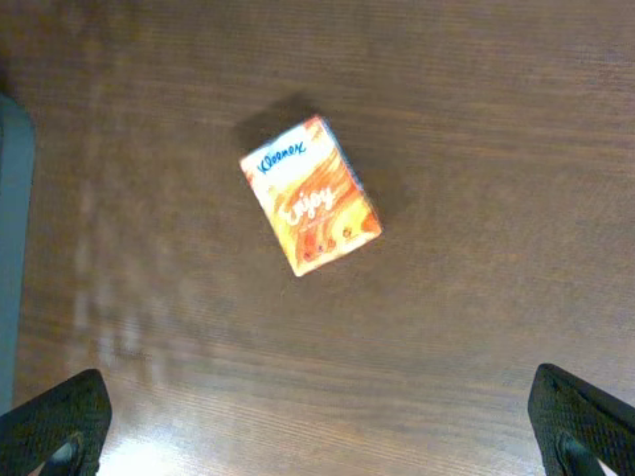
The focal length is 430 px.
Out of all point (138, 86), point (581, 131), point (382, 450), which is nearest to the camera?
point (581, 131)

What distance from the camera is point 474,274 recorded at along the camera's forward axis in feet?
0.806

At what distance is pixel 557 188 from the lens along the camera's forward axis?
233 millimetres

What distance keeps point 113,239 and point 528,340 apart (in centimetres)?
27.2

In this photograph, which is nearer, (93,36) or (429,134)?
(429,134)

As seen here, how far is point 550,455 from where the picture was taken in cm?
8.7

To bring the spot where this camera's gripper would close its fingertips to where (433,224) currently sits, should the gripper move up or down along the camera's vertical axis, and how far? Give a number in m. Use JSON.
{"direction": "up", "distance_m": 0.042}

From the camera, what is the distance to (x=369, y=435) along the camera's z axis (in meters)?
0.265

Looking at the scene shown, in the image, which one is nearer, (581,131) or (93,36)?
(581,131)

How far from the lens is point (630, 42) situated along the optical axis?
8.71 inches

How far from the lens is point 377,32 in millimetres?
250

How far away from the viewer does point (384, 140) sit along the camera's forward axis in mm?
252

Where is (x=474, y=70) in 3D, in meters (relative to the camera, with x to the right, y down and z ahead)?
(0.088, -0.094, 0.239)

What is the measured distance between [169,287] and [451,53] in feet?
0.746

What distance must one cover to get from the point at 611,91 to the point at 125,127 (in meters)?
0.293

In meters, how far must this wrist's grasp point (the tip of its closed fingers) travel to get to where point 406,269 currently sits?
0.168

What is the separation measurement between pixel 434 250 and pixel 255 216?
0.366ft

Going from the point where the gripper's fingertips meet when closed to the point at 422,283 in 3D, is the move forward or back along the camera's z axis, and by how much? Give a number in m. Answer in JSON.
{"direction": "forward", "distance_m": 0.157}

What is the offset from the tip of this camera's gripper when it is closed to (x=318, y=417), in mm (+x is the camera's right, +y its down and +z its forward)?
(0, 80, 177)

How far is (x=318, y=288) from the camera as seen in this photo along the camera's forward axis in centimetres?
26.7

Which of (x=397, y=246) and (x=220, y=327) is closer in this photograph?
(x=397, y=246)

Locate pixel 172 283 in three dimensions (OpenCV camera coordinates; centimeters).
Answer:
(-9.7, 3.1, 28.8)

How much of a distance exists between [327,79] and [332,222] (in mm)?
90

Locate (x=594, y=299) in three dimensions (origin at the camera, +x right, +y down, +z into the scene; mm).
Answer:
(152, 34, 232)

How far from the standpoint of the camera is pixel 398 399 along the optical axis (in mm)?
260

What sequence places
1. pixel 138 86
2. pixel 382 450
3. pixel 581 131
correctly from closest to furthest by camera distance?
1. pixel 581 131
2. pixel 382 450
3. pixel 138 86

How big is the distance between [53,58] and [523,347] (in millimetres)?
358
